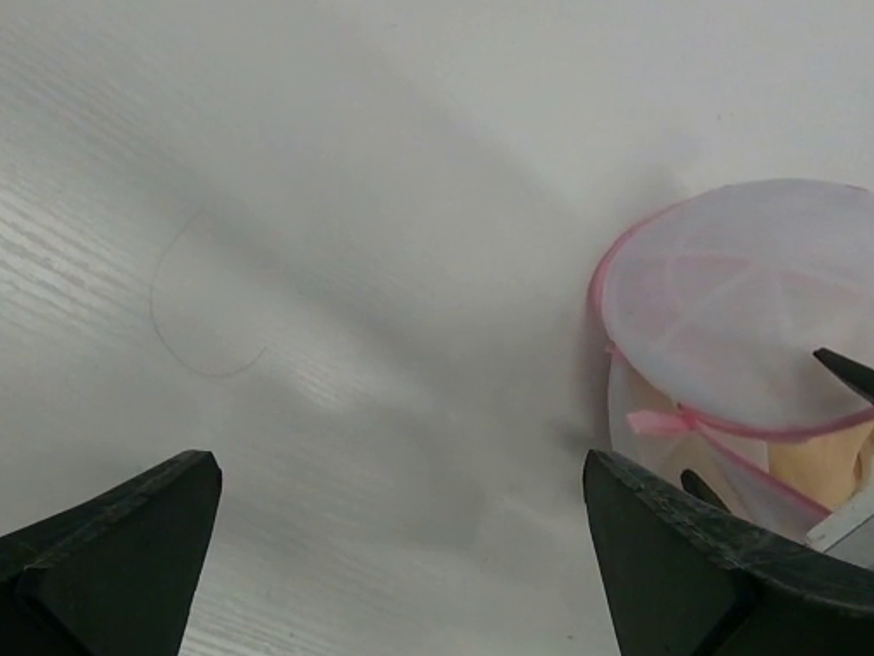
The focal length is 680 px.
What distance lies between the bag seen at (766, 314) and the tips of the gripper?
21 cm
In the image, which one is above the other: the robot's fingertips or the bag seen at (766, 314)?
the bag seen at (766, 314)
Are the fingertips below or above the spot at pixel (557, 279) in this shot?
below
